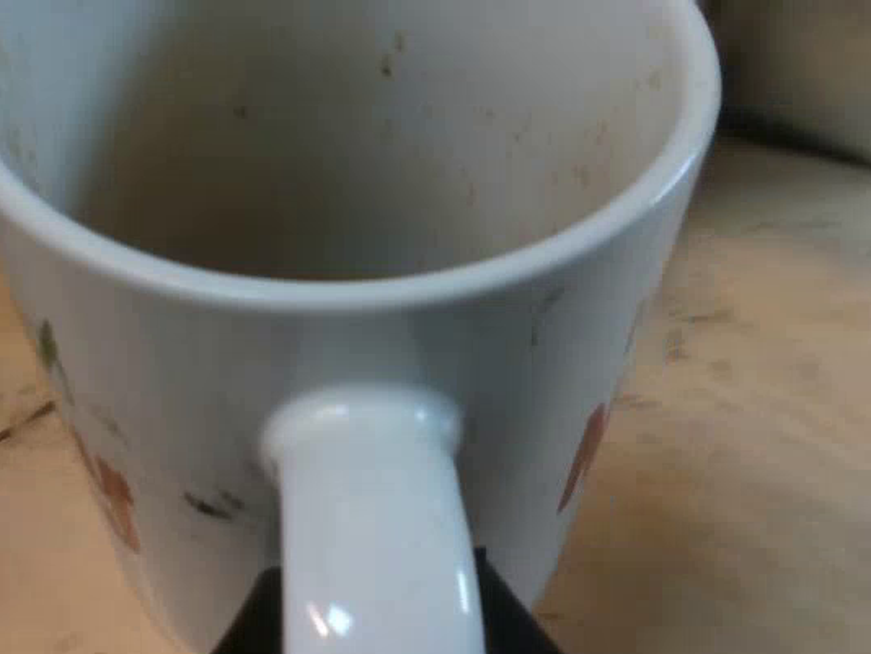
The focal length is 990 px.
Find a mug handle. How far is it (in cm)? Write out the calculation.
Pixel: (384, 618)
Opposite edges: (282, 594), (476, 578)
Size in the image = sqrt((476 - 282)**2 + (594 - 578)**2) = 195 px
Actual size ~ 1.6 cm
Depth = focal length * actual size / size in the image = 990 * 1.6 / 195 = 8.1 cm
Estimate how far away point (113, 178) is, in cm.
14.4
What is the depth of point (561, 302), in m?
0.097
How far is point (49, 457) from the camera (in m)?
0.336
